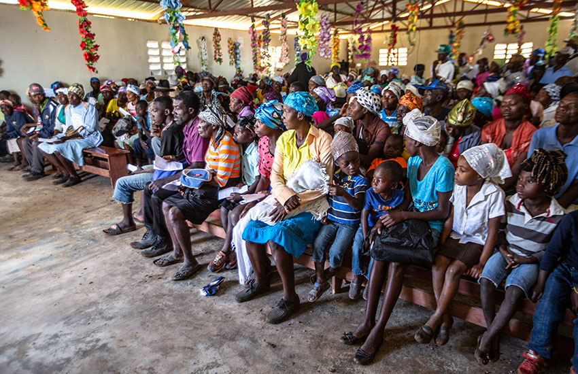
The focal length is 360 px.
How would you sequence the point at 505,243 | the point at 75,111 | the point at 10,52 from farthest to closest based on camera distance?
the point at 10,52, the point at 75,111, the point at 505,243

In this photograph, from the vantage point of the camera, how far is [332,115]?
4.54 meters

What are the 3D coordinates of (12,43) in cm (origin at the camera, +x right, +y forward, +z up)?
(-729, 945, 379)

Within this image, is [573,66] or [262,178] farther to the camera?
[573,66]

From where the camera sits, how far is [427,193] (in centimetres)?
248

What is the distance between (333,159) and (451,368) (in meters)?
1.63

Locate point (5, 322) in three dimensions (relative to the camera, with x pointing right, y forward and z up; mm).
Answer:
(-2173, 2742, -1038)

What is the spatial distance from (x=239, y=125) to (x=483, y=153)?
2.10 m

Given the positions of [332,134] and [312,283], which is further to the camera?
[332,134]

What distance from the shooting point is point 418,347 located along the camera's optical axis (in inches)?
92.0

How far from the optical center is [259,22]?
17.4m

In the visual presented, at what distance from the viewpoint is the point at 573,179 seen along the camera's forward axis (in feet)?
8.58

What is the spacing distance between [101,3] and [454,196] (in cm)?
1257

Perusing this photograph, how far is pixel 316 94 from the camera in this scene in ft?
17.9

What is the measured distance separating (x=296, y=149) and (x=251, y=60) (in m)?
16.6

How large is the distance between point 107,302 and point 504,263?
2956mm

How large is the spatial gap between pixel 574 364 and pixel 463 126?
2.08 meters

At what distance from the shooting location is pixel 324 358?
89.6 inches

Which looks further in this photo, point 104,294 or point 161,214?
point 161,214

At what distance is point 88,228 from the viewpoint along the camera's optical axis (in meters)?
4.41

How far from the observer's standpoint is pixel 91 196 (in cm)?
559

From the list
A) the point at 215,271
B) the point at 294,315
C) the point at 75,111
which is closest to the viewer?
the point at 294,315

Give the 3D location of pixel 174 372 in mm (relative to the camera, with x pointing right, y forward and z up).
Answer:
(-710, 2219, -1147)
